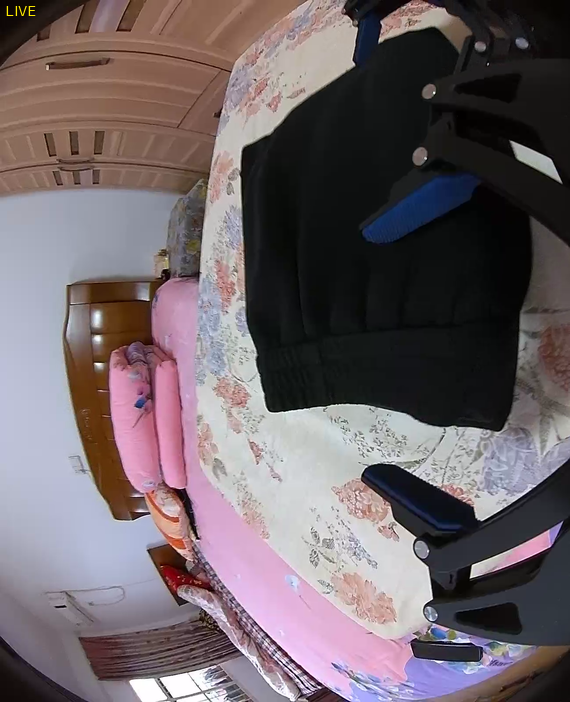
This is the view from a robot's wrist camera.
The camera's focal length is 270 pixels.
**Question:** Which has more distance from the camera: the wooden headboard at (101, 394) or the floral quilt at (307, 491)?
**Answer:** The wooden headboard

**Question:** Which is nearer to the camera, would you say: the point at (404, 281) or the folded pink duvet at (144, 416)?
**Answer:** The point at (404, 281)

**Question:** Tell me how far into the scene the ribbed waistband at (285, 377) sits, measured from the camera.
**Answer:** 7.6 in

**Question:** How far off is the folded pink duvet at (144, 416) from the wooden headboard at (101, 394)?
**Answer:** 26.0 in

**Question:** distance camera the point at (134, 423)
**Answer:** 39.3 in

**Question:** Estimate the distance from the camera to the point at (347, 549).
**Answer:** 10.0 in

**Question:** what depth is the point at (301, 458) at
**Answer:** 12.2 in

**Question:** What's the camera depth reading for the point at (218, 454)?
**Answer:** 20.1 in

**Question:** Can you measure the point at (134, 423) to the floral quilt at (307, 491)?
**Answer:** 38.7 in

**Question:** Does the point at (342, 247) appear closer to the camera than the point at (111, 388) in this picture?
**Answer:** Yes

